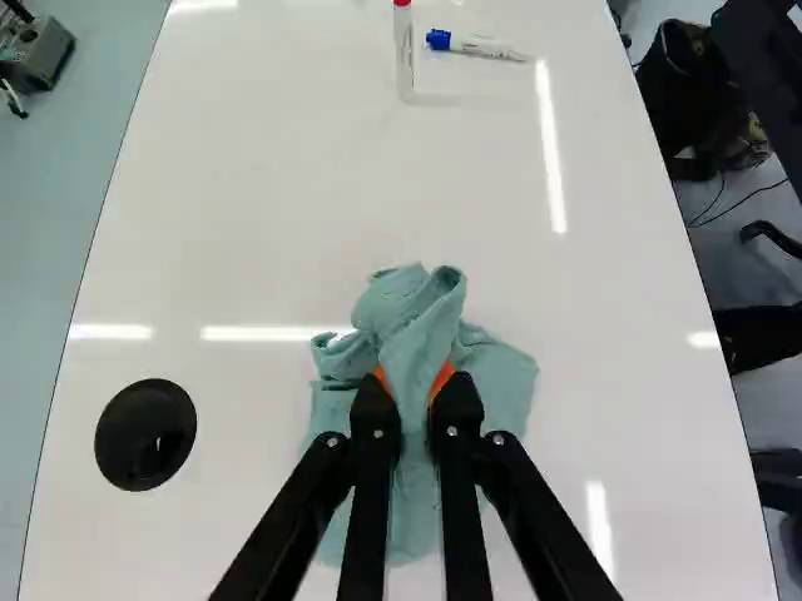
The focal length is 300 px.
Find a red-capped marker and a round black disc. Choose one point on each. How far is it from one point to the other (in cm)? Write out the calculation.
Red-capped marker: at (404, 53), depth ≈ 29.0 cm
Round black disc: at (145, 436), depth ≈ 24.6 cm
Offset across the image ≈ 41.9 cm
Depth offset = 29.0 − 24.6 = 4.4 cm
Straight-line distance = √(offset across the image² + depth offset²) = √(41.9² + 4.4²) = 42.1 cm
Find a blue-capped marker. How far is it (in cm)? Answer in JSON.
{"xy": [474, 48], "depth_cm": 35.0}
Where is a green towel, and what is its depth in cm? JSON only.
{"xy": [414, 331], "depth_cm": 13.1}
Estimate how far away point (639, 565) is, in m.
0.221
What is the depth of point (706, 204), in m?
1.191
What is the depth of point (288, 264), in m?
0.288
